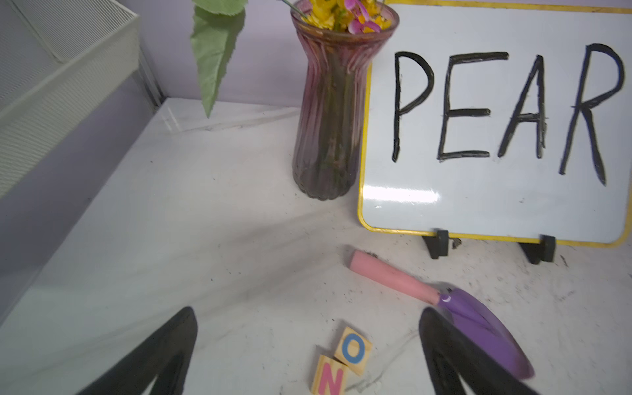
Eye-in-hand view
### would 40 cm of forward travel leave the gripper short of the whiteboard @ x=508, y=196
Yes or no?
No

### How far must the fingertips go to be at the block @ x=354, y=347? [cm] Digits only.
17.0

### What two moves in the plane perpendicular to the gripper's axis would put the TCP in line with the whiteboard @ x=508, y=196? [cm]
right by 25.7, down by 4.4

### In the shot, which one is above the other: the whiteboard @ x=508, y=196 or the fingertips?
The whiteboard @ x=508, y=196

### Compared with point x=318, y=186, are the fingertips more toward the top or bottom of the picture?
Bottom

